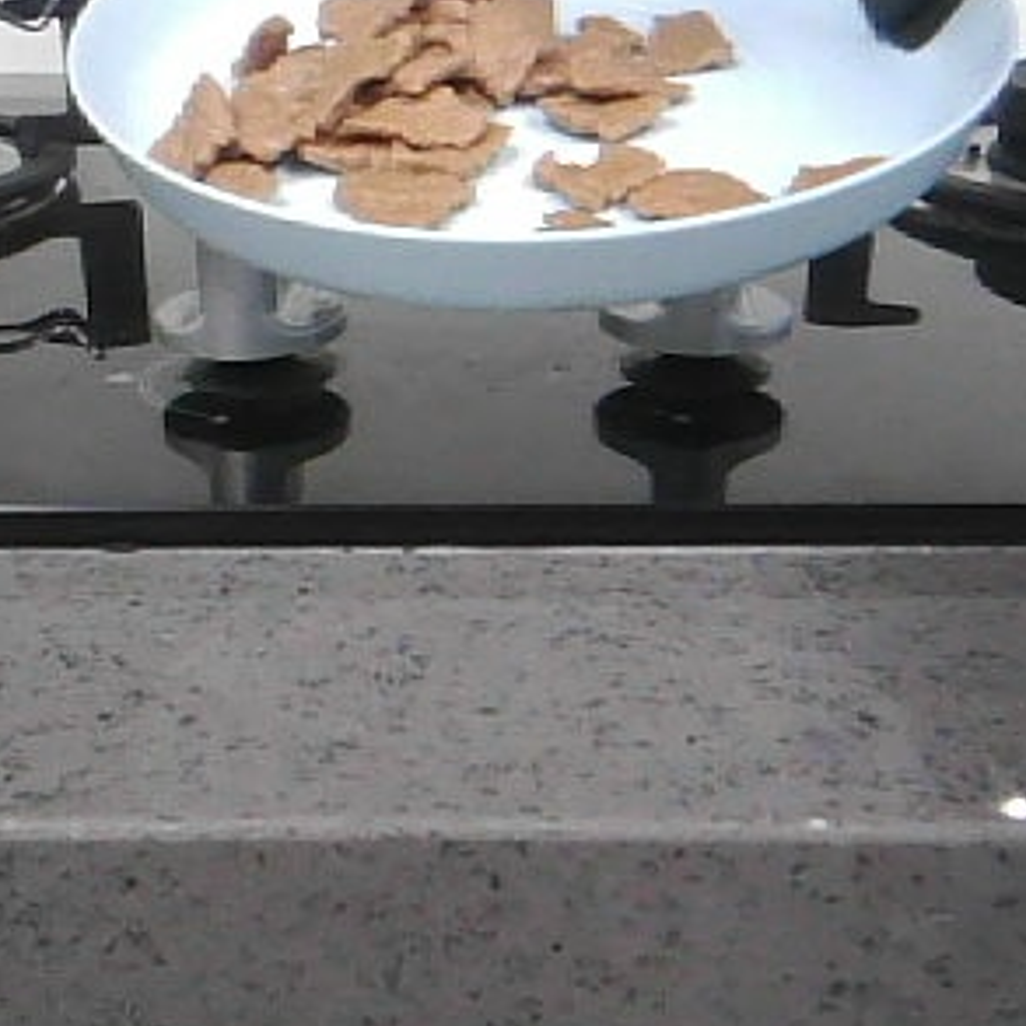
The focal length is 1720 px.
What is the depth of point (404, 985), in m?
0.242
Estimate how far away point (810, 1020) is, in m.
0.245
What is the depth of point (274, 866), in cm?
23.4
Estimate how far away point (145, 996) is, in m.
0.245
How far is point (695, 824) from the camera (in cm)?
23.2
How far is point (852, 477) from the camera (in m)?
0.852
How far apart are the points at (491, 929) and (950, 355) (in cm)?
65.6
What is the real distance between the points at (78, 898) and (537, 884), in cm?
6.4
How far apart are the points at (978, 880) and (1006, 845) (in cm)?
0.7
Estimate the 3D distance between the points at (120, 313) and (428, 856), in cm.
37.2
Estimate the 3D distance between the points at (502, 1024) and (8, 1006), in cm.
7.0
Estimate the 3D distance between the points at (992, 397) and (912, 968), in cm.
29.5
